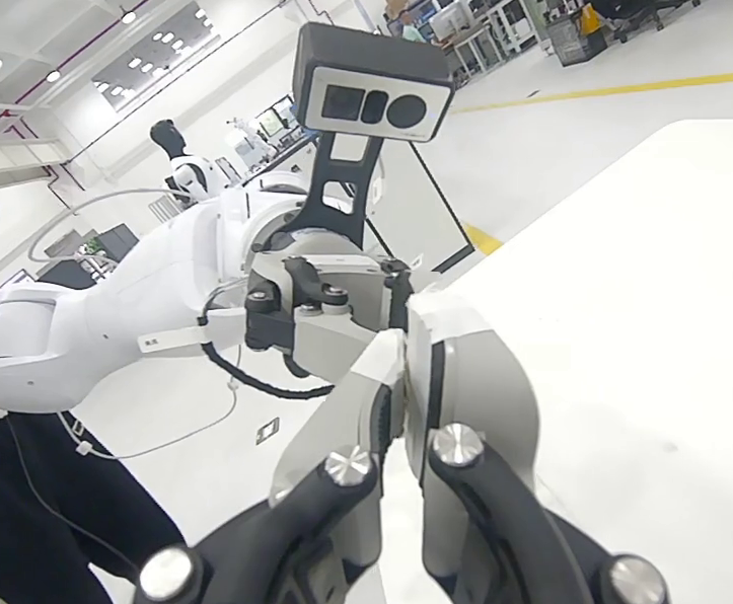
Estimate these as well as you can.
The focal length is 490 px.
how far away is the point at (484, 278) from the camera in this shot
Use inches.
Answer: 25.5 in or so.
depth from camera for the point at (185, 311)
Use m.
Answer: Looks like 0.359 m.
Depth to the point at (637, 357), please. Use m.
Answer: Roughly 0.376 m.
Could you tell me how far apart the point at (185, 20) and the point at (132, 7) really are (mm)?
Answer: They're about 714 mm apart.
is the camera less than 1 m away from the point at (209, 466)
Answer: no
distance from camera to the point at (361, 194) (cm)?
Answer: I'd estimate 27.1 cm.
